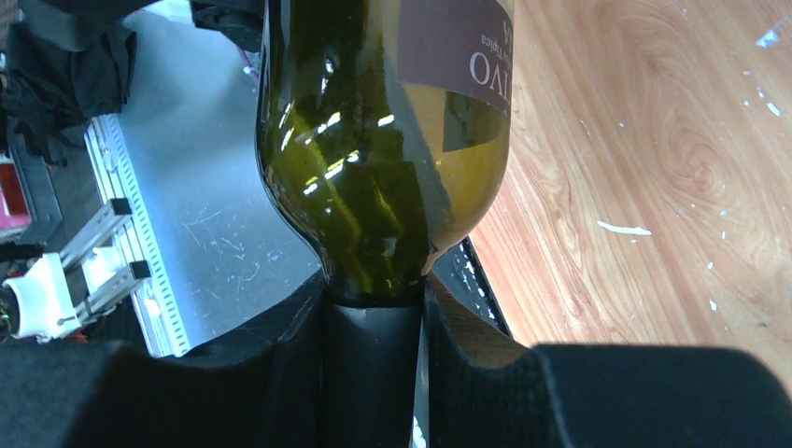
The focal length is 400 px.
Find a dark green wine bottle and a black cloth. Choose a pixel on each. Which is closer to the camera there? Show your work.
Dark green wine bottle: at (386, 81), depth ~ 8.8 cm
Black cloth: at (67, 86), depth ~ 60.0 cm
Comparison: 8.8 < 60.0
Closer to the camera: dark green wine bottle
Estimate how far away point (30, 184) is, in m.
2.83
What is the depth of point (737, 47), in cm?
24.5
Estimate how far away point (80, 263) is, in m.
0.74
